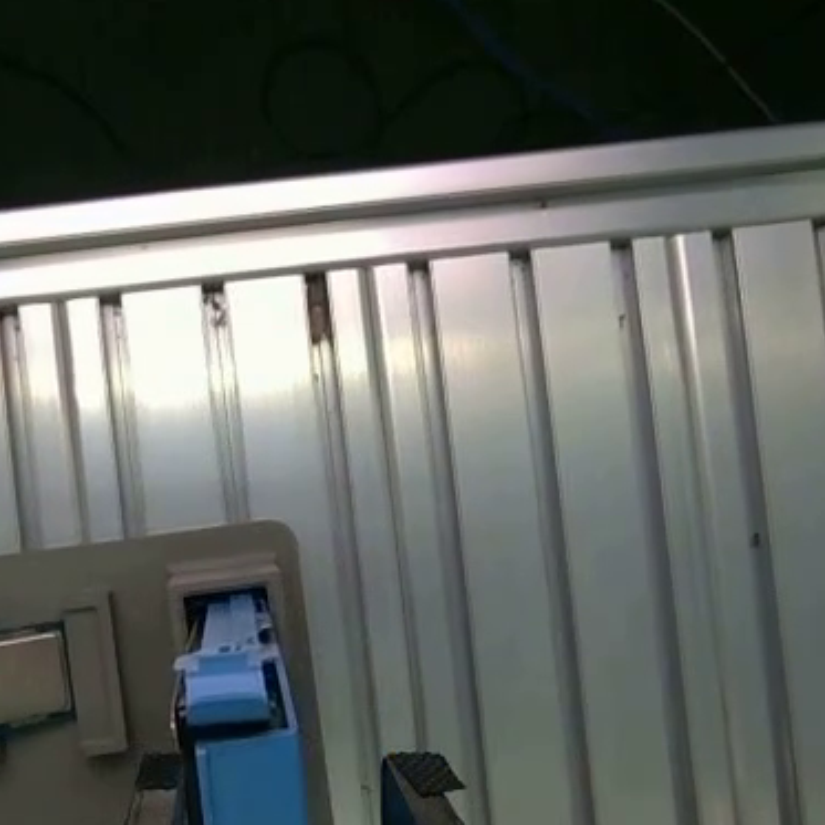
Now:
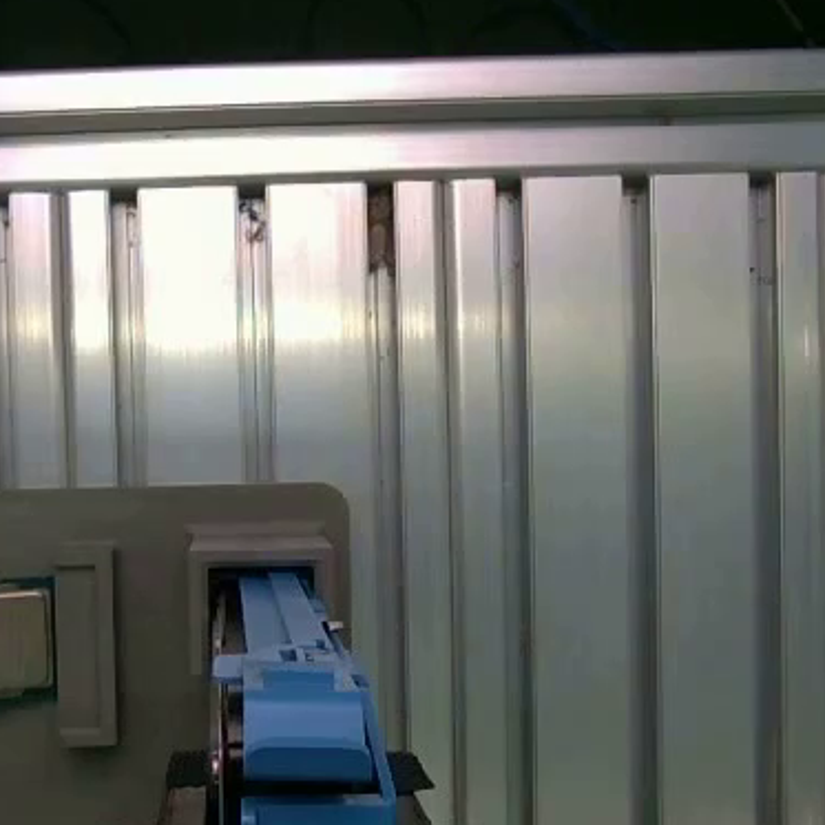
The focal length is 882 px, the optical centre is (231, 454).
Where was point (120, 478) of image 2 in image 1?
[125, 532]
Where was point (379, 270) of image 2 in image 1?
[321, 343]
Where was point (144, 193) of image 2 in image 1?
[127, 296]
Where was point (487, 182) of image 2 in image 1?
[401, 266]
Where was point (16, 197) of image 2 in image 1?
[24, 308]
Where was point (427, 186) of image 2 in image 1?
[353, 273]
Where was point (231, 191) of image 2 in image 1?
[196, 289]
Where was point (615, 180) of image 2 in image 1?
[504, 256]
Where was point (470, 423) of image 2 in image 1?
[404, 460]
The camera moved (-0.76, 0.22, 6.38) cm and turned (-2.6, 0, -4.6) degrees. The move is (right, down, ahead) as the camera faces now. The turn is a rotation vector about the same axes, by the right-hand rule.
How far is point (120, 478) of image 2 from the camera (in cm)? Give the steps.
Match in image 1: (125, 532)
Lens distortion: small
Without the rotation = (125, 532) rotated by (2.6, 0, 4.6) degrees = (121, 483)
Shift in y = 483 - 478 = 5 px, too small to triangulate
Depth by eye ≈ 27.8 cm
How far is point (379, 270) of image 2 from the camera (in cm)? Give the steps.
Match in image 1: (321, 343)
Lens distortion: small
Without the rotation = (321, 343) rotated by (2.6, 0, 4.6) degrees = (332, 310)
Shift in x = 332 - 379 = -47 px
Pixels from centre = 332 - 231 = 101 px
Depth = (focal length × move right - pixels from centre × move ahead) / shift = (882 × (-0.76) - 101 × 6.38) / (-47) = (-670.32 - 644.38) / (-47) = -1314.7 / (-47) = 28.0 cm
